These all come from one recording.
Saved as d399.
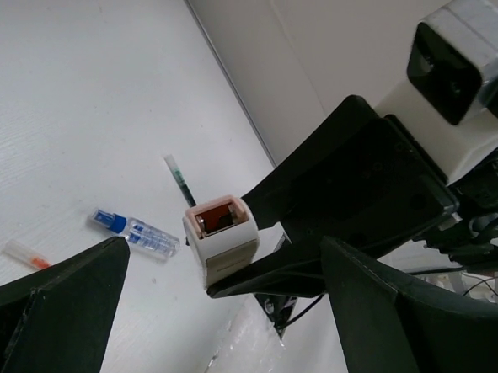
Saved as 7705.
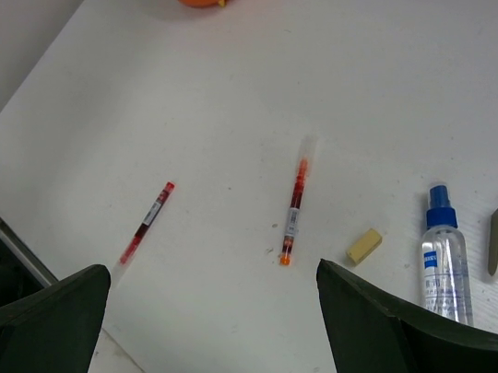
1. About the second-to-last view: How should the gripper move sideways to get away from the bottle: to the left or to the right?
Right
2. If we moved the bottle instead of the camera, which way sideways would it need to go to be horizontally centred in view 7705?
Left
